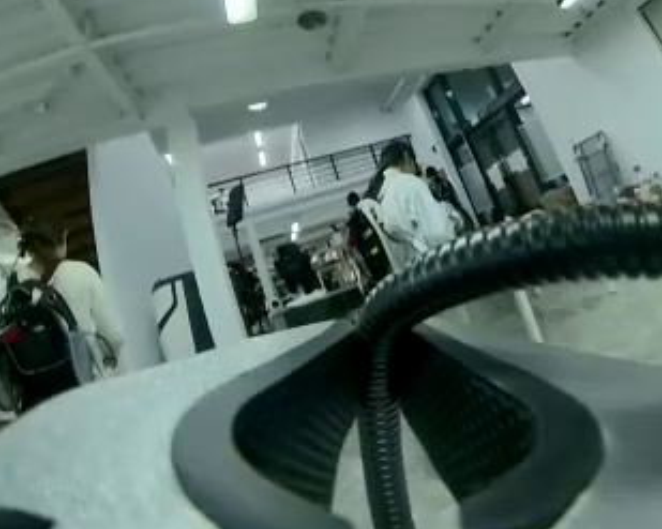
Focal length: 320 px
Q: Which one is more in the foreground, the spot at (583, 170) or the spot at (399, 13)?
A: the spot at (399, 13)
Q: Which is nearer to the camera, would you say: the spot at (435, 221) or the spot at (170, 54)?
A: the spot at (435, 221)
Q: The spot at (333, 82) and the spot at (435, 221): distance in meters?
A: approximately 2.05 metres
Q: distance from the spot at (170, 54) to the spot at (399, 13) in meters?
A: approximately 2.00 metres
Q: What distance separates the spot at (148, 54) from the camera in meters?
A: approximately 1.96 metres
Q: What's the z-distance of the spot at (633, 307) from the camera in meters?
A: approximately 1.79 metres
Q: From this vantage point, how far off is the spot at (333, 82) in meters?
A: approximately 2.73 metres
